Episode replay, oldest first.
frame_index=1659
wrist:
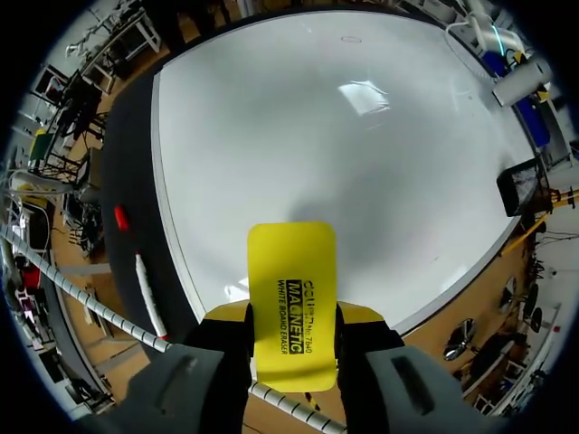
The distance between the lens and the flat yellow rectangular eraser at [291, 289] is 3.6 inches.
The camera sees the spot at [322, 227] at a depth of 3.9 inches.
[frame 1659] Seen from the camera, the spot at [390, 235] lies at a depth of 7.0 inches.
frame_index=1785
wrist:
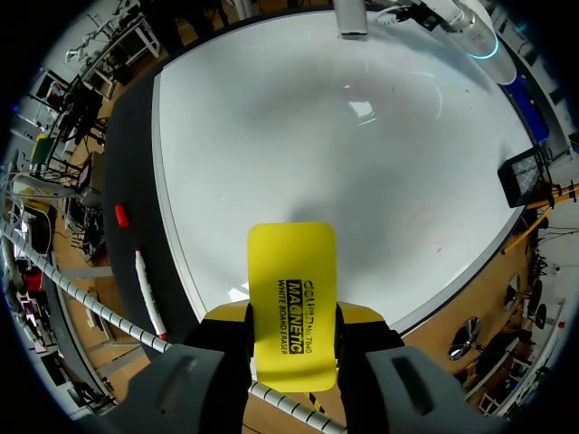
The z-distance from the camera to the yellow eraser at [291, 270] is 3.7 inches.
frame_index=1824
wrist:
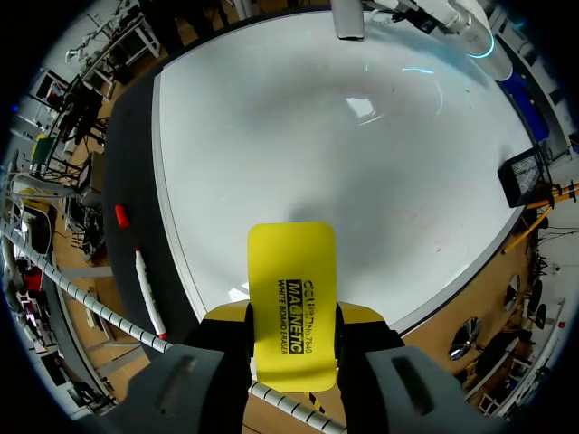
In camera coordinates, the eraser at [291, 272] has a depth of 3.7 inches.
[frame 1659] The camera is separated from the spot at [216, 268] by 7.3 inches.
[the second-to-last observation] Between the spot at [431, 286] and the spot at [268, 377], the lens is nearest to the spot at [268, 377].
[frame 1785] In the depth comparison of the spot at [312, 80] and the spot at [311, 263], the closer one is the spot at [311, 263].
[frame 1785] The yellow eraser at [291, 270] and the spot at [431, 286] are 7.0 inches apart.
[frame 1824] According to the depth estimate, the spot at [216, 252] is 7.2 inches from the camera.
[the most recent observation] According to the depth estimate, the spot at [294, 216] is 7.2 inches from the camera.
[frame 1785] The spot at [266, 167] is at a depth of 7.5 inches.
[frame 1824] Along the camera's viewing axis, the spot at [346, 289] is 6.8 inches out.
